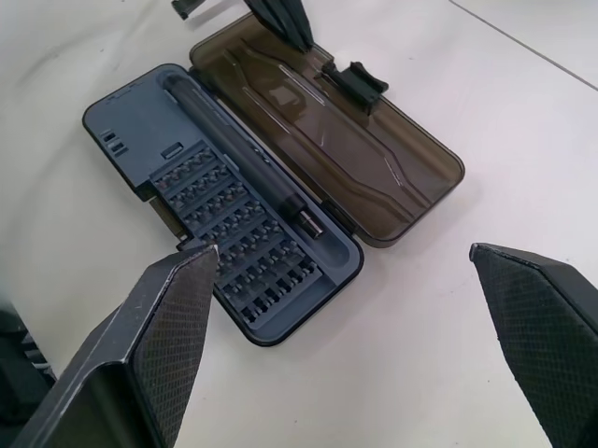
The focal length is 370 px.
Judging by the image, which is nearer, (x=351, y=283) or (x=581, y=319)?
(x=581, y=319)

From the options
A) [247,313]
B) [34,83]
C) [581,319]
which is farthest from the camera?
[34,83]

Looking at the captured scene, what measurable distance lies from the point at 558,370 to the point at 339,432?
14.4cm

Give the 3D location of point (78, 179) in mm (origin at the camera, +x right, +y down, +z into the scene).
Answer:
(-145, -30, 245)

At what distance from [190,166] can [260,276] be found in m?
0.09

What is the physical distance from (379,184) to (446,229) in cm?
4.9

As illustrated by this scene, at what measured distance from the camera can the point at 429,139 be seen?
0.807 ft

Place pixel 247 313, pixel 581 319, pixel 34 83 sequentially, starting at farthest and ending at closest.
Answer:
pixel 34 83
pixel 247 313
pixel 581 319

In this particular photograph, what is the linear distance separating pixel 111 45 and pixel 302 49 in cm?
15.7

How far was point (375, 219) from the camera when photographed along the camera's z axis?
0.23 m

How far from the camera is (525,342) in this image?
0.08 m

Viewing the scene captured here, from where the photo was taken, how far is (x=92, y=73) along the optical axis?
0.928 feet

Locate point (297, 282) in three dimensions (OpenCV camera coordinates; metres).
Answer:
(0.002, 0.033, 0.208)

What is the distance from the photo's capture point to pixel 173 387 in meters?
0.07

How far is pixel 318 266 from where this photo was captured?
212mm

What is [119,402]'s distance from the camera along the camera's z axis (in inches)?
2.21

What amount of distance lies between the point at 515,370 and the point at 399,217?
151 mm

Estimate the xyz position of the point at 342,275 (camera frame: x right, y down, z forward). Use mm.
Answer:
(27, 30, 210)

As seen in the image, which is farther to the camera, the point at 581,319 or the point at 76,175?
the point at 76,175

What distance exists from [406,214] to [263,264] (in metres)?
0.09

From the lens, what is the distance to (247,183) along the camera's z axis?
0.23 metres

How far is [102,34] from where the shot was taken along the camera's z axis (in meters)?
0.30
